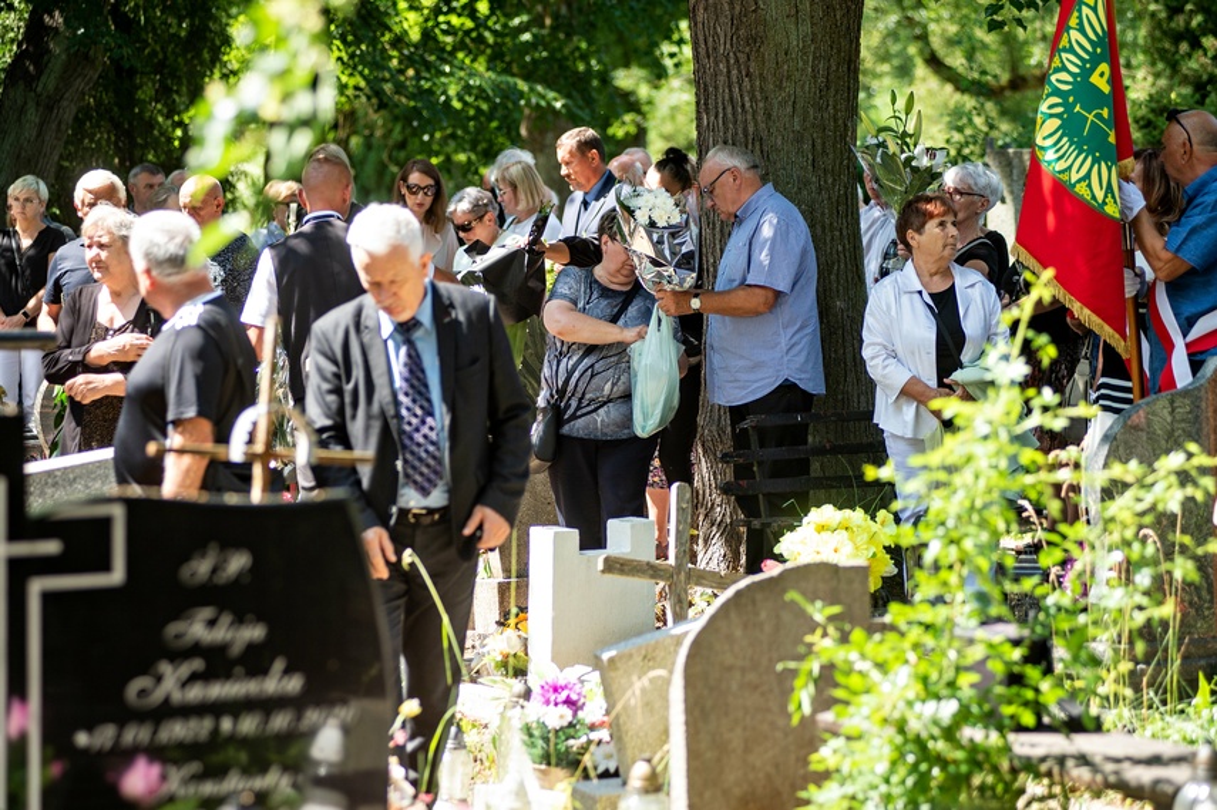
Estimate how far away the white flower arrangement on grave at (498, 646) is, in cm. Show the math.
Opposite edges: (514, 608), (514, 679)
Real span ≈ 29.5 cm
Span in the image = 679 - 608 = 71 px
Focal length ≈ 3360 px
Depth = focal length * real span / span in the image = 3360 * 29.5 / 71 = 1396.1 cm
